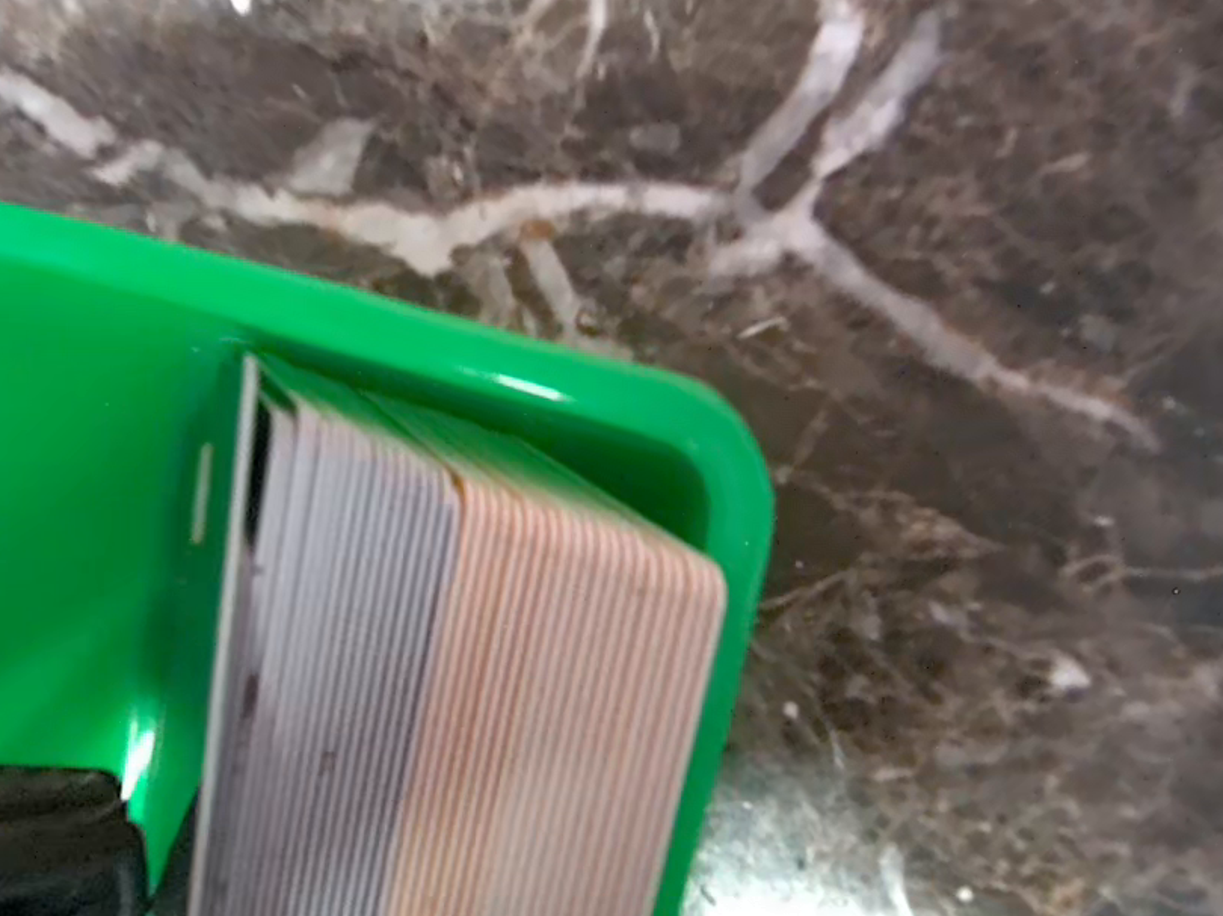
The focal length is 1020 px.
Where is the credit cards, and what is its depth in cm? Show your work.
Location: (455, 800)
Endpoints: (192, 844), (657, 900)
Apparent span = sqrt((657 - 192)**2 + (900 - 844)**2) = 468 px
Physical span ~ 4.5 cm
Distance from the camera = focal length * physical span / apparent span = 1020 * 4.5 / 468 = 9.8 cm
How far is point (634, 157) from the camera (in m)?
0.12
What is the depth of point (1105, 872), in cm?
11.8
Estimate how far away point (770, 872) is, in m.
0.13
